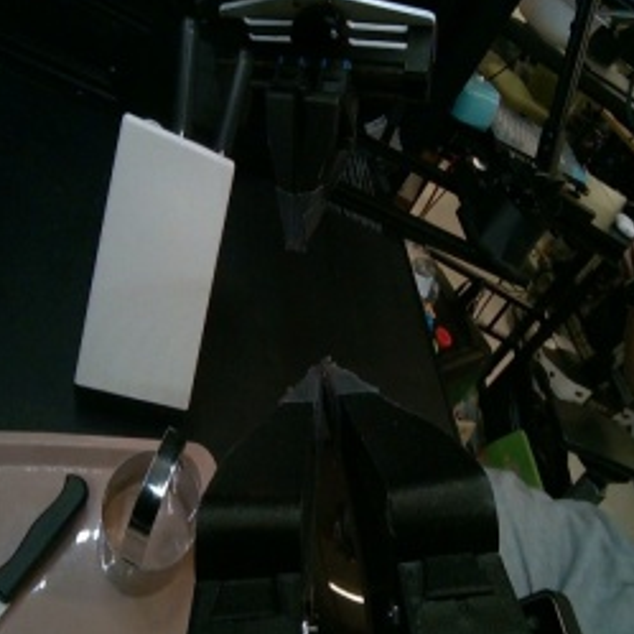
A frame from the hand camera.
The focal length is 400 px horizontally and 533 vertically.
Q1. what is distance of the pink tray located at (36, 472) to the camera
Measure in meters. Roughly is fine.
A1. 0.24 meters

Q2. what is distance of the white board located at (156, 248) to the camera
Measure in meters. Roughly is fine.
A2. 0.25 meters

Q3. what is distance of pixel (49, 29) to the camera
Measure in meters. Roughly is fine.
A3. 0.44 meters

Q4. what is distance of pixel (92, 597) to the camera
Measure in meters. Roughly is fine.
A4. 0.22 meters

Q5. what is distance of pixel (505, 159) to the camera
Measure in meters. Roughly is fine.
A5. 0.64 meters

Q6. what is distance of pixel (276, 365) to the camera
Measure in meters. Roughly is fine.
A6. 0.37 meters

